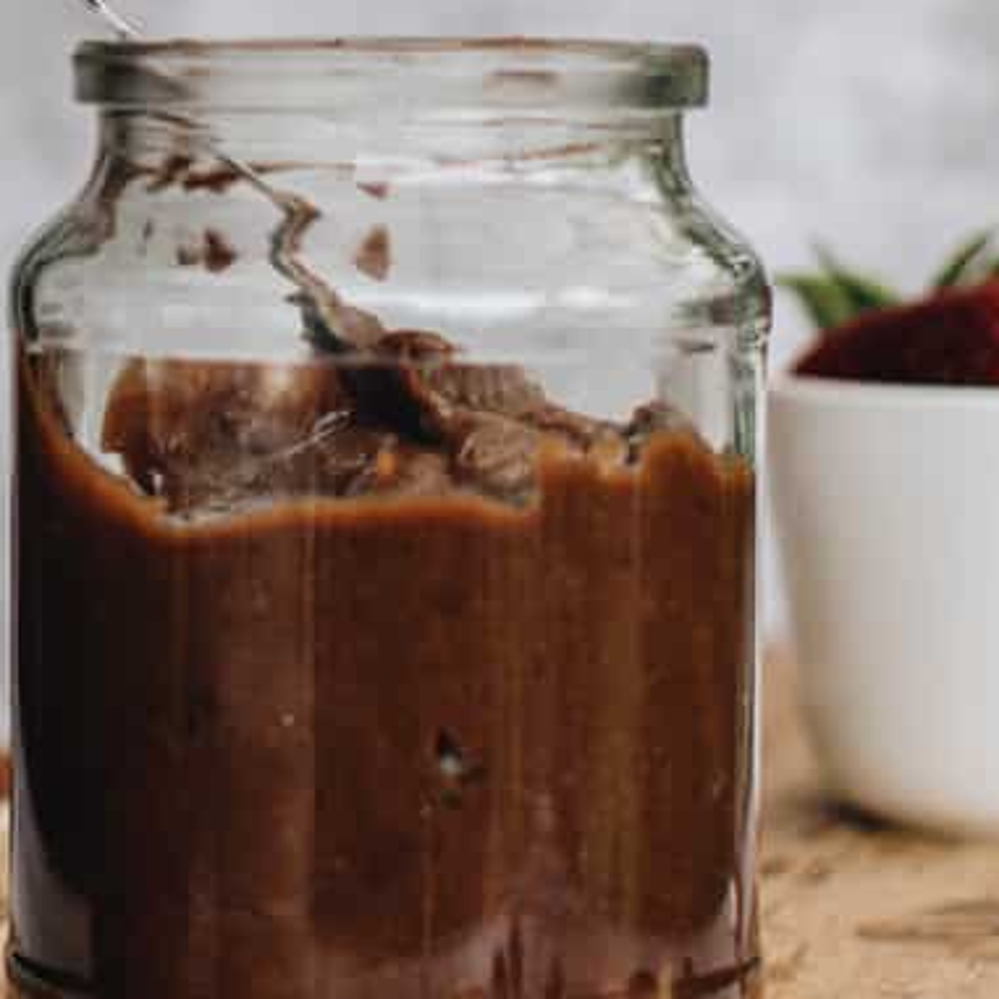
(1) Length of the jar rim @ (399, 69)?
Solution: 7.5 cm
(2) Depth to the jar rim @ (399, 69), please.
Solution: 65.0 cm
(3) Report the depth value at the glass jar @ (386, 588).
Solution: 63.4 cm
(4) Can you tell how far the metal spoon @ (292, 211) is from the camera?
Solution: 65.7 cm
